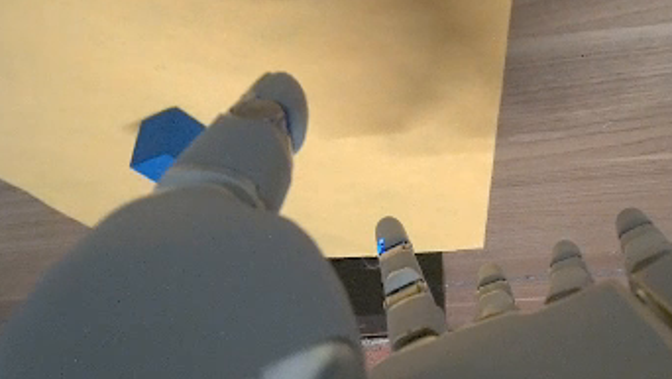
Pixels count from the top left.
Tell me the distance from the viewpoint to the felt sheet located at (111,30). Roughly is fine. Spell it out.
twenty-one centimetres
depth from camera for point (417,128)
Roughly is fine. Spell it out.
twenty-four centimetres
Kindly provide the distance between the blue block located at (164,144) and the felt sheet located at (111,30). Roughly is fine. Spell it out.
five centimetres
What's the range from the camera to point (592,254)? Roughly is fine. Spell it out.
thirty-nine centimetres
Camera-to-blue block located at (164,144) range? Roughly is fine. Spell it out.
twenty-four centimetres
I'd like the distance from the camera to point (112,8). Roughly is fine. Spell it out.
twenty centimetres
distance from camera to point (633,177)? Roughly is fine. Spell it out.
twenty-seven centimetres
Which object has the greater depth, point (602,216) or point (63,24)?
point (602,216)
